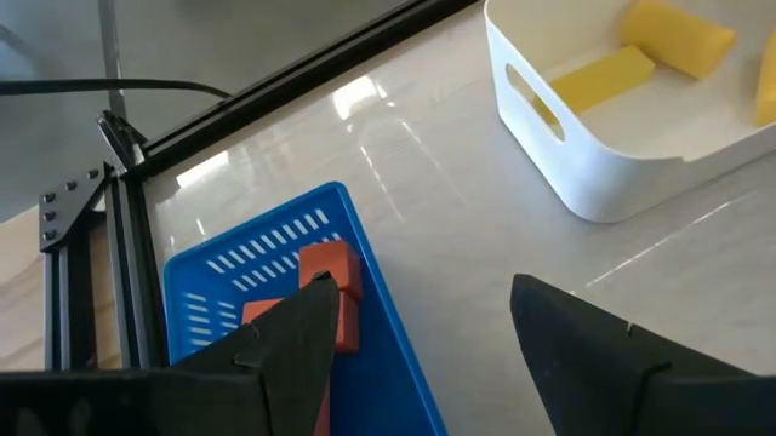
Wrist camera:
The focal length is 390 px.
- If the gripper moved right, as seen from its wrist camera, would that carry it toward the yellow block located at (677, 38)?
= yes
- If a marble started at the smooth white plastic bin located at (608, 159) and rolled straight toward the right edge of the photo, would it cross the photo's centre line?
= no
